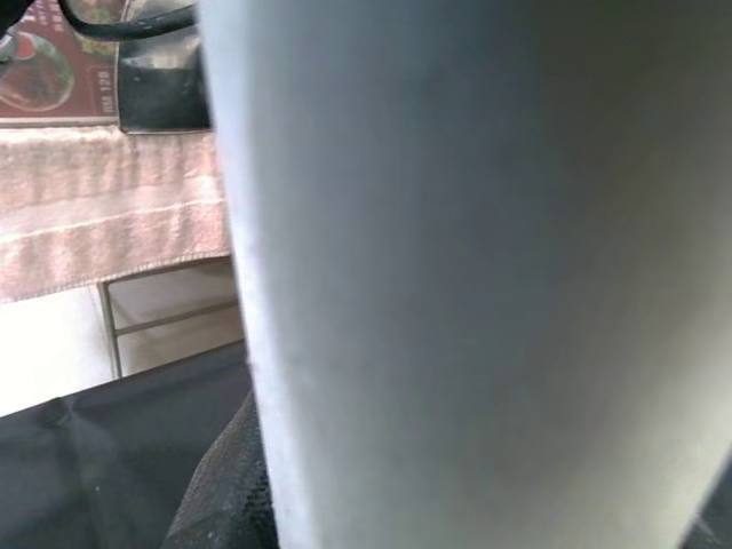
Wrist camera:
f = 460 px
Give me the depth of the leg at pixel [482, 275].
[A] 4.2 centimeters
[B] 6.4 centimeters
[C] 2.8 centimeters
[B] 6.4 centimeters

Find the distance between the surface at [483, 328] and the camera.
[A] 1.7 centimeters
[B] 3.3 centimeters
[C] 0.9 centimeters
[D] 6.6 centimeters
[D] 6.6 centimeters

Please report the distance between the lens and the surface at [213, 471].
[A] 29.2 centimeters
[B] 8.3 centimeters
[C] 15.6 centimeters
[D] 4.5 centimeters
[B] 8.3 centimeters

